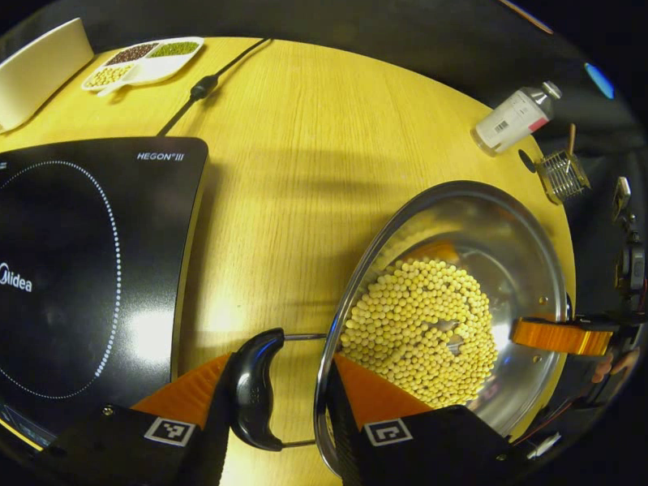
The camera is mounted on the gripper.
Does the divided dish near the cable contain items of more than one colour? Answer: Yes, it does.
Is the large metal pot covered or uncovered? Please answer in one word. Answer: Uncovered
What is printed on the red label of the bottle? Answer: The label on the bottle is mainly white, not red.
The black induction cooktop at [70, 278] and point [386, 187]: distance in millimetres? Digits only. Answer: 256
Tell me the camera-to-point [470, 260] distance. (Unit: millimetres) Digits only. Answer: 220
